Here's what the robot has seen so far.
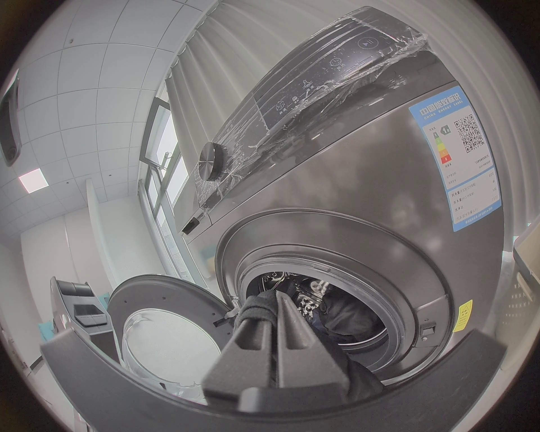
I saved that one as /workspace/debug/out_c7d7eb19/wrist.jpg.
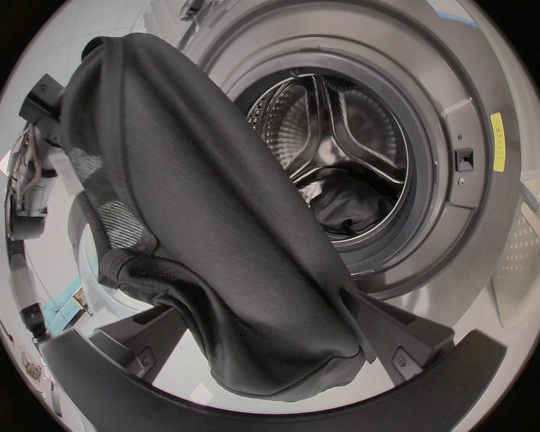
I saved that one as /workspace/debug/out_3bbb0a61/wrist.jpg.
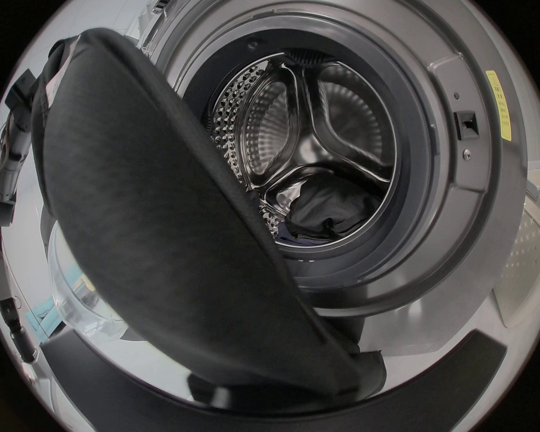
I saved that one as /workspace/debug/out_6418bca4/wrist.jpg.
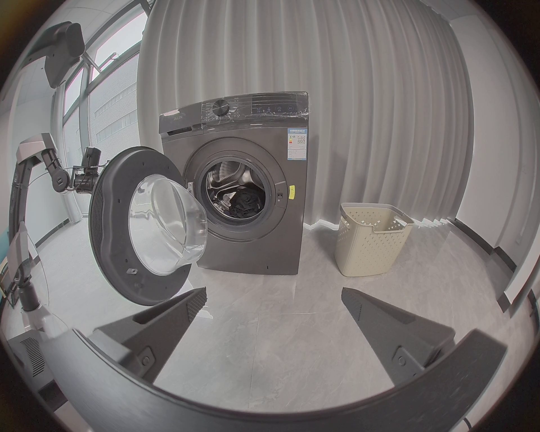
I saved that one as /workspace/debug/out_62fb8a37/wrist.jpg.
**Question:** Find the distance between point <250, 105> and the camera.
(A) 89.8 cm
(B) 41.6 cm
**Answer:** (B)

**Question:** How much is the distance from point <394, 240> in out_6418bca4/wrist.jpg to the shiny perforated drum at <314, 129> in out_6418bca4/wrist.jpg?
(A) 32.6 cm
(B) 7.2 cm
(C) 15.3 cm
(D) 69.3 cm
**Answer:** (A)

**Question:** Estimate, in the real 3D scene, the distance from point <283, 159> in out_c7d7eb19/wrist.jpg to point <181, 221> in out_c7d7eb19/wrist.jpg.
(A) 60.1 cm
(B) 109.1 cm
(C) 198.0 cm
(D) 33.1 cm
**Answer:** (D)

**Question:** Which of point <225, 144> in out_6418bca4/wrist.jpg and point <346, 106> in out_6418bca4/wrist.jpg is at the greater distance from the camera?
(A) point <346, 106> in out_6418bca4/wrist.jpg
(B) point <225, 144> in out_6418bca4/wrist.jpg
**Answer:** (B)

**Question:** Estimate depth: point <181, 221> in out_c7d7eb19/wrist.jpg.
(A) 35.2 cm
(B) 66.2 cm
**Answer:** (A)

